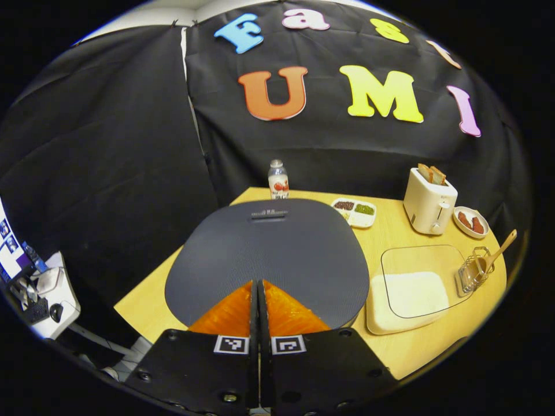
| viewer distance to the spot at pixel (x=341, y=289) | 14 centimetres |
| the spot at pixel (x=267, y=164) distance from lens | 73 centimetres |
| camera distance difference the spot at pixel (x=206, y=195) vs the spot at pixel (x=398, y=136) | 44 centimetres |
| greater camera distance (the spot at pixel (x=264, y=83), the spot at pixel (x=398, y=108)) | The spot at pixel (x=264, y=83) |
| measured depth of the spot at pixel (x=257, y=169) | 75 centimetres |
